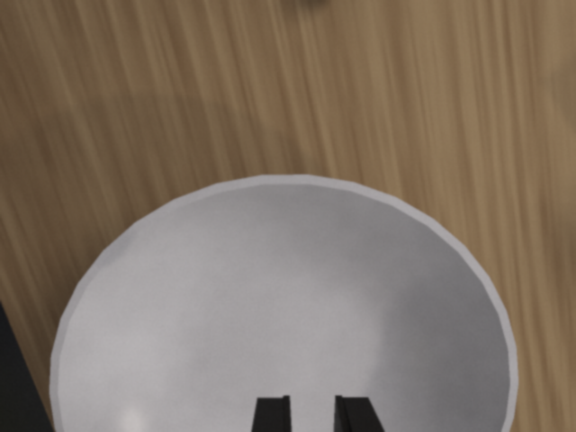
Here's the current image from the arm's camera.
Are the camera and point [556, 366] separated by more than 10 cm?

Yes

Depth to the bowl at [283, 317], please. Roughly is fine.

19 cm

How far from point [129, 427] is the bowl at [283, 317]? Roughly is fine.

8 cm

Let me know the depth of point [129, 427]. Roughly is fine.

18 cm

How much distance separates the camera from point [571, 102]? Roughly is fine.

18 cm

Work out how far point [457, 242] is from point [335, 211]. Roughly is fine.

4 cm

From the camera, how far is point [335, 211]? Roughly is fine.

16 cm

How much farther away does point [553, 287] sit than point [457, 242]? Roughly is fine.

5 cm

